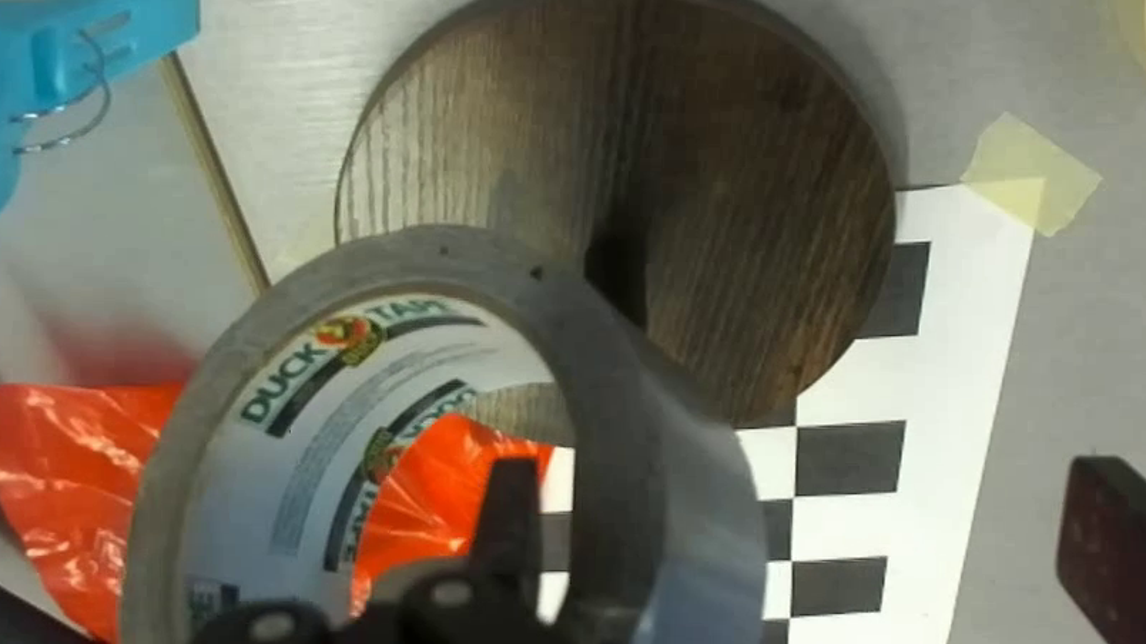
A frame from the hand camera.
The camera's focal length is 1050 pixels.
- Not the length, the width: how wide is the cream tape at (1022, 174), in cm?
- 2.4cm wide.
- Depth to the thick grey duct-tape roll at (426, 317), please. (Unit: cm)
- I'd estimate 18.0cm.
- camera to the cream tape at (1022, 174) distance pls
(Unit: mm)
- Roughly 317mm from the viewpoint.
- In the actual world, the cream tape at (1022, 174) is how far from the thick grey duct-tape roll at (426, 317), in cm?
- My estimate is 21.5cm.
